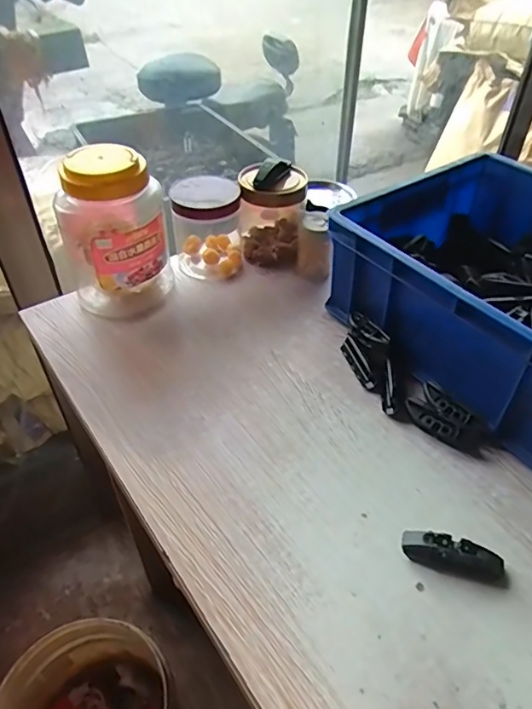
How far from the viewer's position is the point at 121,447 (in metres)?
0.46

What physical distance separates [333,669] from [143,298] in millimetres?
423

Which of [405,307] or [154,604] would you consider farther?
[154,604]

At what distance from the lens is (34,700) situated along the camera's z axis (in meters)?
0.84

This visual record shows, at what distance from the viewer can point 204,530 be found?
1.318 feet

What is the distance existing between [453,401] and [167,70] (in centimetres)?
172.6

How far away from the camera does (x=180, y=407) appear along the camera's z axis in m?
0.49

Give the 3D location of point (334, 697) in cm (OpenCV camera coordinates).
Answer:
(4.4, 21.9, 32.3)

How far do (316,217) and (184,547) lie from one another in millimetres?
415

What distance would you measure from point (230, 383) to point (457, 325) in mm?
225

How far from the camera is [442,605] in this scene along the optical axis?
362mm

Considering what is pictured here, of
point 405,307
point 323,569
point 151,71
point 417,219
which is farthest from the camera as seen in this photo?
point 151,71

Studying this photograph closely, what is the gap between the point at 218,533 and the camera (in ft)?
1.32

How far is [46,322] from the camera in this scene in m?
0.56

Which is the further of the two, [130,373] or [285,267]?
[285,267]

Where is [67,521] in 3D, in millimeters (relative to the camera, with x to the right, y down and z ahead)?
(-467, 394, 1193)

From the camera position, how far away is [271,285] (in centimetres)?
64.8

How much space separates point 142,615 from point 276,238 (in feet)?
2.79

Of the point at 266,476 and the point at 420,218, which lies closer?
the point at 266,476

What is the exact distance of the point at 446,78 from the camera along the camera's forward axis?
2.06 metres

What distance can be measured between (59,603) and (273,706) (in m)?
0.93

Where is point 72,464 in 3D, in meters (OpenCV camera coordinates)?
(-0.470, 0.269, 1.234)

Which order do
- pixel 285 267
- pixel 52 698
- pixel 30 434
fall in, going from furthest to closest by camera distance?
pixel 30 434 → pixel 52 698 → pixel 285 267
